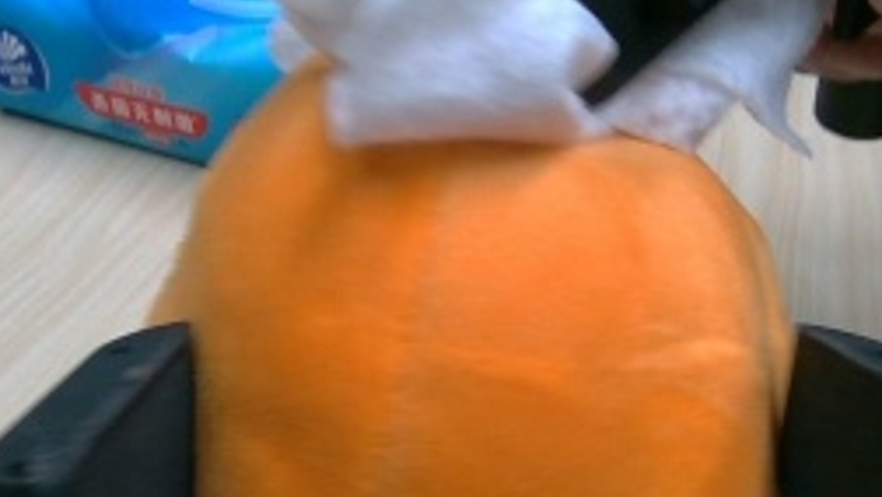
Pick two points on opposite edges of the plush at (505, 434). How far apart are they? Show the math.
Real size: about 6.5 cm
Edge pixels: (201, 398), (771, 467)
Apparent size = sqrt((771 - 201)^2 + (467 - 398)^2) = 574 px
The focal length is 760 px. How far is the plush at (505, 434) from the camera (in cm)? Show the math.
Distance = focal length * real size / apparent size = 760 * 6.5 / 574 = 8.6 cm
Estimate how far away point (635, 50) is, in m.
0.099
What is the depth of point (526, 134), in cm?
9.2
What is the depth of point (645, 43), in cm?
10.0
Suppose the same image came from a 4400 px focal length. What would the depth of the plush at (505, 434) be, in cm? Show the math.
Distance = focal length * real size / apparent size = 4400 * 6.5 / 574 = 49.8 cm
